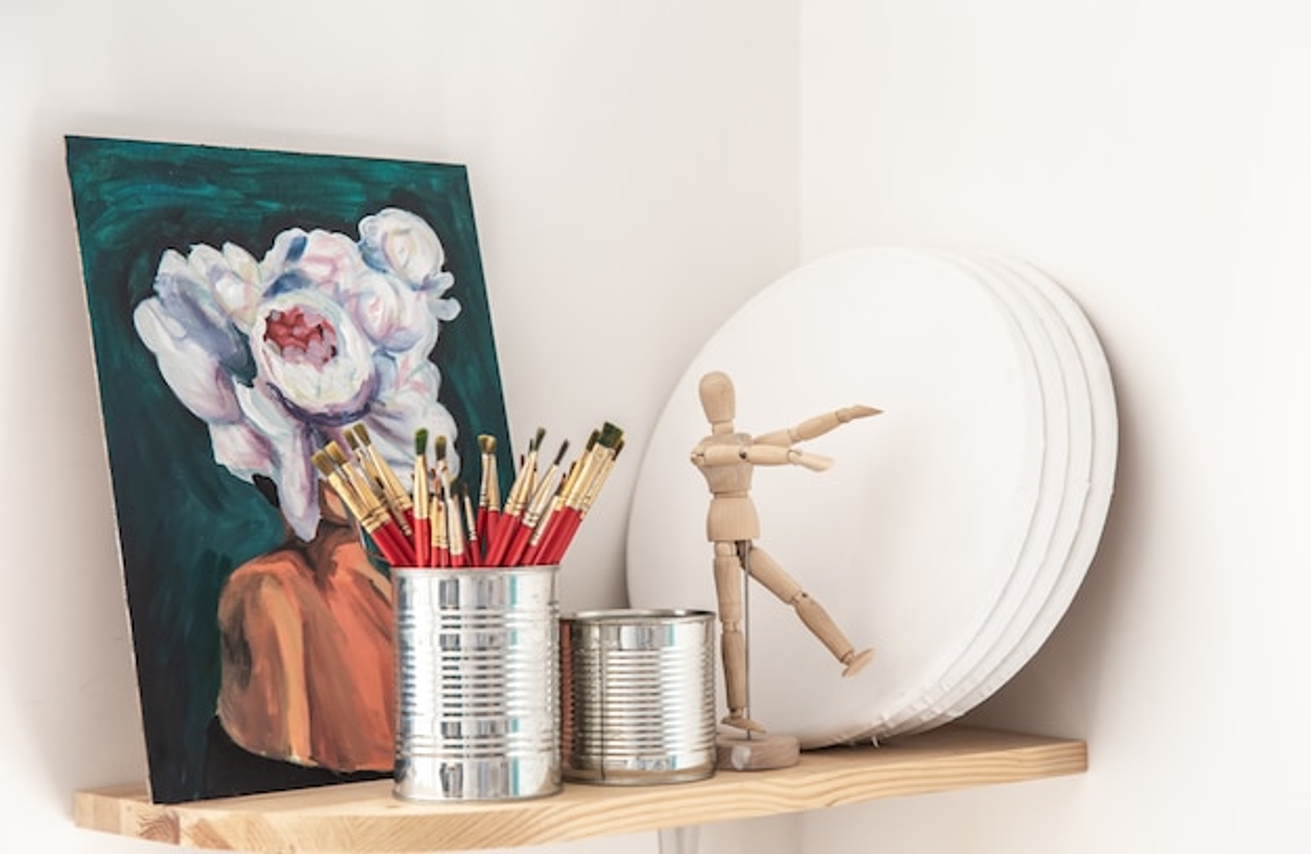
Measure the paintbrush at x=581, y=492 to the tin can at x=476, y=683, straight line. 0.4 feet
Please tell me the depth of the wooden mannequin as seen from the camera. 4.5 feet
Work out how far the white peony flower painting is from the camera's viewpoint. 4.5 feet
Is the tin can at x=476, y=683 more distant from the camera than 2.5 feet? Yep
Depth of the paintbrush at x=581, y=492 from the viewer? 4.2 feet
